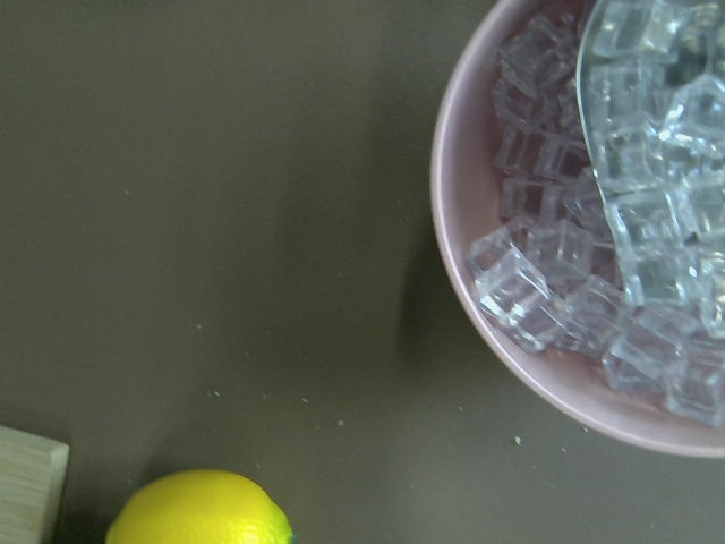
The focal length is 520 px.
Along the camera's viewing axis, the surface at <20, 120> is 32 centimetres out.
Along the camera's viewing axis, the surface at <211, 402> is 31 centimetres out.
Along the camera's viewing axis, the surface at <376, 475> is 30 centimetres out.
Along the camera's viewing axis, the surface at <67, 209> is 31 centimetres out.
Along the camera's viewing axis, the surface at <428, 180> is 30 centimetres out.
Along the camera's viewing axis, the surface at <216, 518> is 25 centimetres out.
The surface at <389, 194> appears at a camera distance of 30 centimetres.
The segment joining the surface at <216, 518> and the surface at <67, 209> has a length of 20 centimetres.
